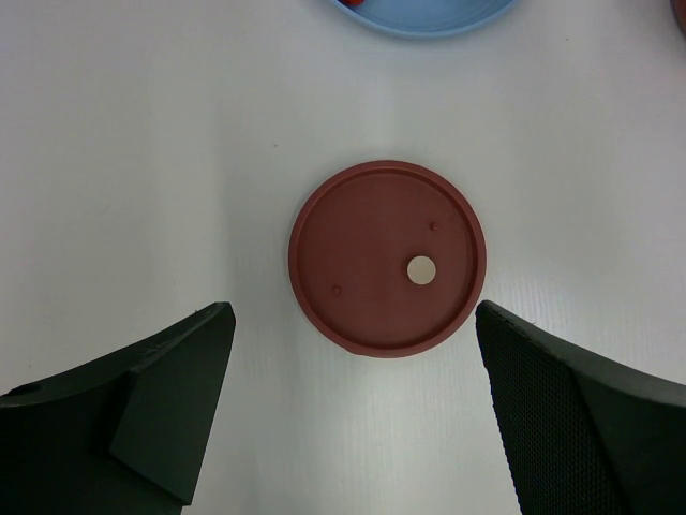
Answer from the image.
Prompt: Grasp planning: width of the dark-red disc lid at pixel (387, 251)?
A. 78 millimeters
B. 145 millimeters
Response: B

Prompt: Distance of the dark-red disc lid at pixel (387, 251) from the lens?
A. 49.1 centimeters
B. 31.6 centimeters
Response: B

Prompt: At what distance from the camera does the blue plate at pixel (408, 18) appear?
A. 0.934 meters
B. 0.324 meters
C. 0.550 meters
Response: B

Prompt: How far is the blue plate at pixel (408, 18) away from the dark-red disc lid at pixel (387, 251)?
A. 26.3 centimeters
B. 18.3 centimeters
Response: B

